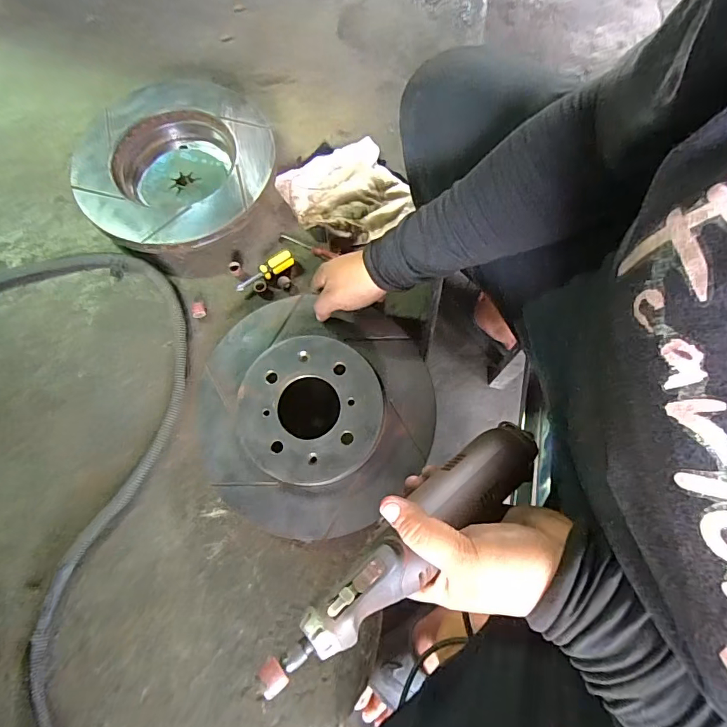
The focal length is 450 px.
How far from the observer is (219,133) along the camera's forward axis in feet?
2.036

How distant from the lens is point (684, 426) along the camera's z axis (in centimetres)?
16.8

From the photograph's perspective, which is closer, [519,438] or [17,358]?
[519,438]

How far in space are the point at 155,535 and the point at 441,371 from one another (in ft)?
1.621

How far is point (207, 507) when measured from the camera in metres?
0.489

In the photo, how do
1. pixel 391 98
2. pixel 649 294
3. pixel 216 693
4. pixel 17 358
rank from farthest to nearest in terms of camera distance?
1. pixel 391 98
2. pixel 17 358
3. pixel 216 693
4. pixel 649 294

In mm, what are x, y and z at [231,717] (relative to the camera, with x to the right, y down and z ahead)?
(-124, 331, 426)

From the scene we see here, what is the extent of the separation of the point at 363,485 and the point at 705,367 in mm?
352

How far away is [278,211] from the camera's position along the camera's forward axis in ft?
2.003

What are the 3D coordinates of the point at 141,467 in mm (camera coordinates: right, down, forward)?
(-246, 115, 503)

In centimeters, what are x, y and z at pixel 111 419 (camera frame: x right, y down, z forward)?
(-28.6, 6.4, 51.8)

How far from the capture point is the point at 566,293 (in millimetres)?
389

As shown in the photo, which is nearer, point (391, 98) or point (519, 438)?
point (519, 438)

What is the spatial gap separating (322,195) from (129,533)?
1.522 feet

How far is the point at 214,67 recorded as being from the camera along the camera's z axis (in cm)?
69.5

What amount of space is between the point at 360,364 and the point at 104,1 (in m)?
0.773

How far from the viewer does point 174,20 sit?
2.389 ft

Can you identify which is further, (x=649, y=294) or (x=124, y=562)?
(x=124, y=562)

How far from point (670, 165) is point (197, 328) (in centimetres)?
49.6

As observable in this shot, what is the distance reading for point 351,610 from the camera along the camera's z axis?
9.68 inches

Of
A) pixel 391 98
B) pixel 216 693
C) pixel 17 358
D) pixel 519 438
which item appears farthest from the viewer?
pixel 391 98

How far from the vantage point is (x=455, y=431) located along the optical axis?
75.2 centimetres

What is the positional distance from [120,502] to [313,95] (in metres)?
0.610
